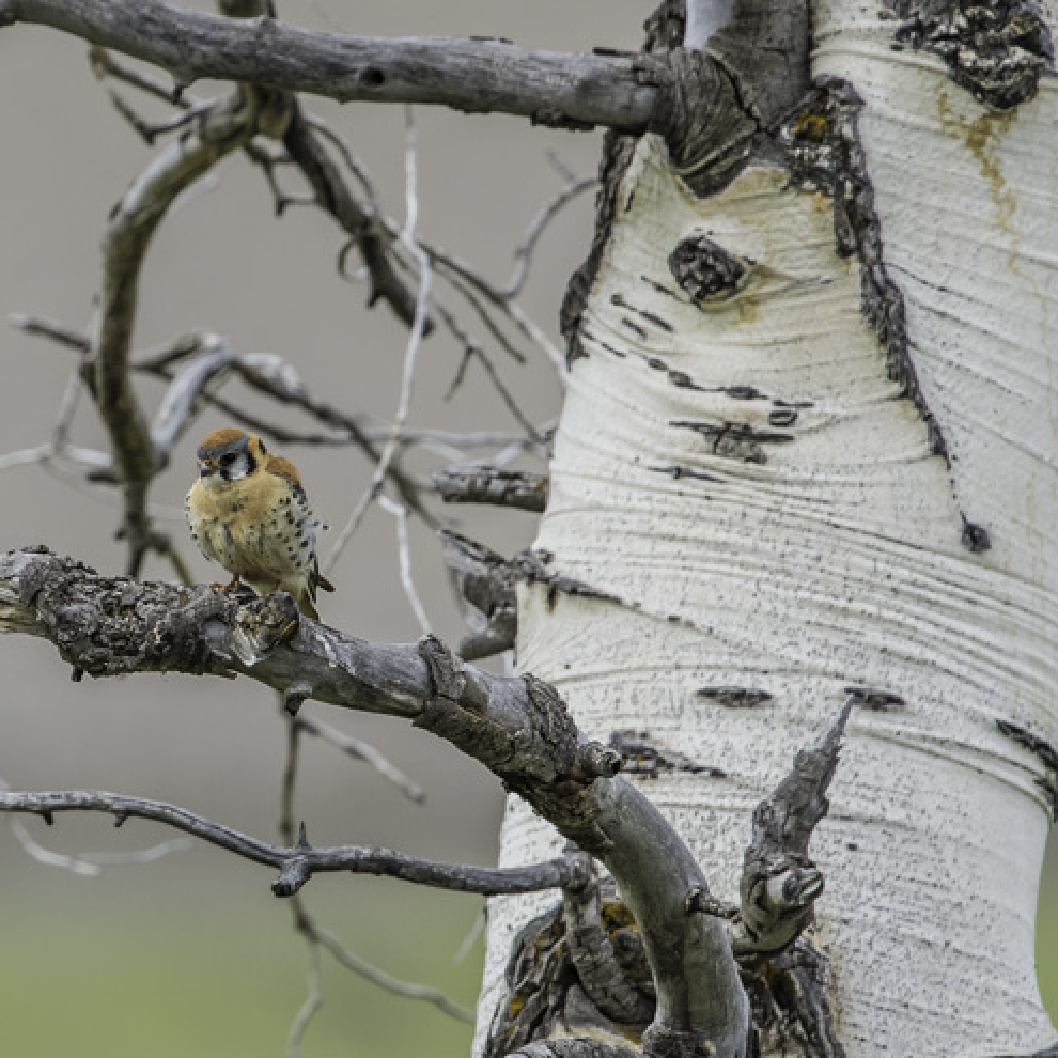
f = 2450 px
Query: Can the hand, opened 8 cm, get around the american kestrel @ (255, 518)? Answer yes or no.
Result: no
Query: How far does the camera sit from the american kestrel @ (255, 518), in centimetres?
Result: approximately 239.6 cm
